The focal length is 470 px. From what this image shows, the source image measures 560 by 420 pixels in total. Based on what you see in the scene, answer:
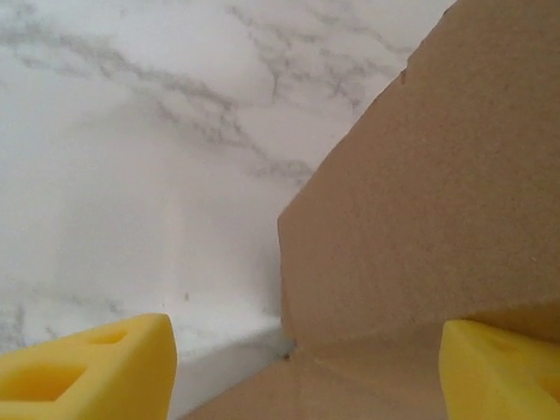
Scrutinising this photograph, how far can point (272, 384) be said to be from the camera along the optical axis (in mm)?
187

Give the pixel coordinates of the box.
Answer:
(499, 151)

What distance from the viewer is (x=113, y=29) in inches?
8.56

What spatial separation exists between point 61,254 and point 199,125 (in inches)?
3.07

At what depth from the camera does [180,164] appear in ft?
0.674

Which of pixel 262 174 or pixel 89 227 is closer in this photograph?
pixel 89 227

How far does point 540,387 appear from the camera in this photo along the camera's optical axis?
0.216 feet

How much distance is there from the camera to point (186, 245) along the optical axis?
196mm

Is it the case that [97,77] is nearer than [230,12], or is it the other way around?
[97,77]

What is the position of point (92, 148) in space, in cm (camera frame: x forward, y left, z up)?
(20.0, 7.8, 2.6)

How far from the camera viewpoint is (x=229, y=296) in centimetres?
19.4

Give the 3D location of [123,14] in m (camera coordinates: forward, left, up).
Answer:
(0.220, 0.073, 0.092)

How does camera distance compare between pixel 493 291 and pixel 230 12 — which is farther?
pixel 230 12

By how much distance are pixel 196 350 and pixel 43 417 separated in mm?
128

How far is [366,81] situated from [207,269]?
0.124 meters

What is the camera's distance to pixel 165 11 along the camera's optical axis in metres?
0.225

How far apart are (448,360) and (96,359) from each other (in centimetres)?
6.5

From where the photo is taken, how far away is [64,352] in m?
0.077
